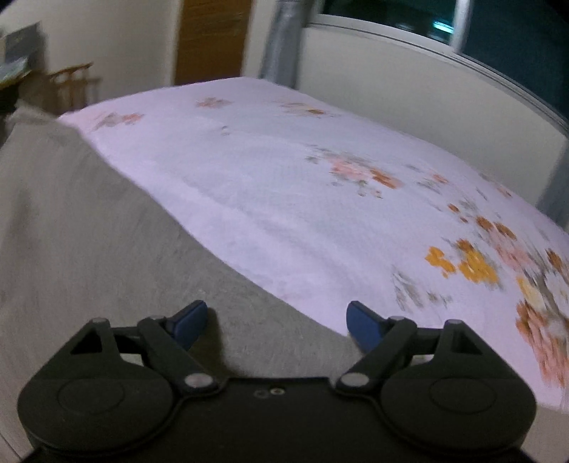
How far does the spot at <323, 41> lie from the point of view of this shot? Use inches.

I'd say 44.8 in.

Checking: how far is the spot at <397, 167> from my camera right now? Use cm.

46.3 cm, roughly.

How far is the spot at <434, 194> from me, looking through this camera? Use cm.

Its depth is about 40.1 cm.

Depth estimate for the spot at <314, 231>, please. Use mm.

271 mm, roughly.

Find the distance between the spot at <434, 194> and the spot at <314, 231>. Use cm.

Roughly 27.6 cm.

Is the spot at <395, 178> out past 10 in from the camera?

yes

